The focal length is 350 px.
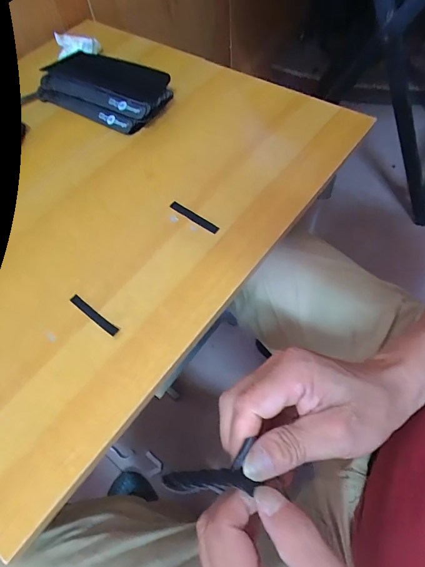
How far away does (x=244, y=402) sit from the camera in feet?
0.712

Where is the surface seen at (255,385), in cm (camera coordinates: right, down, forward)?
(2.7, 6.4, 22.1)

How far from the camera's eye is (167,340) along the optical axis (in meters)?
0.334

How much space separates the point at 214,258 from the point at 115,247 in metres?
0.110

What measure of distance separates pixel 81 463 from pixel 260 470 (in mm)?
163

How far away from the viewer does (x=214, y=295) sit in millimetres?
347

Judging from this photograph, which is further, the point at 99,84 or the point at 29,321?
the point at 99,84

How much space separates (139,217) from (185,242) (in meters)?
0.065

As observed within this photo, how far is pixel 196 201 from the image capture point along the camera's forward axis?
417 millimetres

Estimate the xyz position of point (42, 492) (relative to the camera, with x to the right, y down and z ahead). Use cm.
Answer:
(-13.5, 16.6, 27.8)

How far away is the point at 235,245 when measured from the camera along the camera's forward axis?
0.379 metres

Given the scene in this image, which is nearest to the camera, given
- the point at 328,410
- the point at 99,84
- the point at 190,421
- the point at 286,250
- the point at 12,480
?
the point at 328,410

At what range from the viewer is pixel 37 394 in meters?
0.314

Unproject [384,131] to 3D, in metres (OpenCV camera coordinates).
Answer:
(0.528, -0.468, 1.076)

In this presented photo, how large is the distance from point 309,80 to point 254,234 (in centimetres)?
126.5

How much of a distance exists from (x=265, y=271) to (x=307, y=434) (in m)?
0.242

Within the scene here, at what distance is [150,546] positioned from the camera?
0.991ft

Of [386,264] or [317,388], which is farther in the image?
[386,264]

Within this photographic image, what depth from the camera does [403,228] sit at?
114.1cm

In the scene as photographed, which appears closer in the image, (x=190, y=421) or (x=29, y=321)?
(x=29, y=321)

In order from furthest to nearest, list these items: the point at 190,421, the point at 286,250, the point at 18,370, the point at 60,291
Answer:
the point at 190,421 → the point at 286,250 → the point at 60,291 → the point at 18,370

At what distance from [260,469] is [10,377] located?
0.247 metres

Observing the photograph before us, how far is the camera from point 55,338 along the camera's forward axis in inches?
13.37
